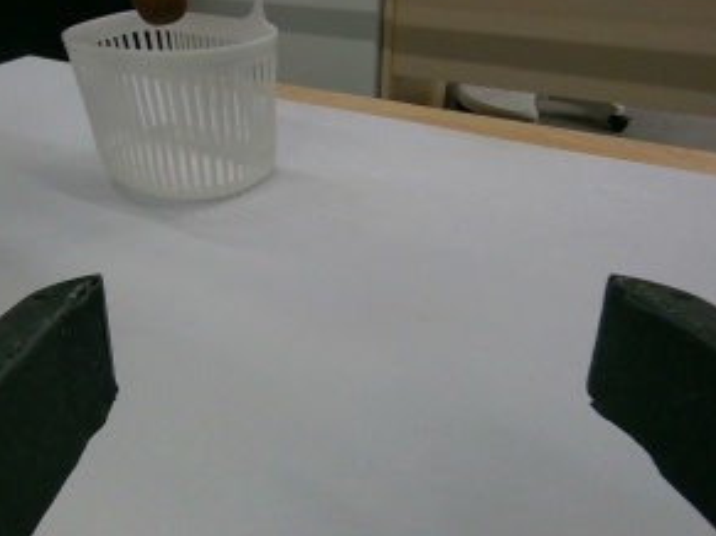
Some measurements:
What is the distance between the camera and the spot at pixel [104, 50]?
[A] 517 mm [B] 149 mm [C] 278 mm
[C] 278 mm

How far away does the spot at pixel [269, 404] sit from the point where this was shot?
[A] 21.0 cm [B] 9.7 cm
[A] 21.0 cm

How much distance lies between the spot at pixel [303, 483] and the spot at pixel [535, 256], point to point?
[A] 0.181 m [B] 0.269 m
[A] 0.181 m

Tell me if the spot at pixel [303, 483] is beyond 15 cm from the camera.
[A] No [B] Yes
[B] Yes

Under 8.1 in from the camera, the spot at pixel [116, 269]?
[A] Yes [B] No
[B] No

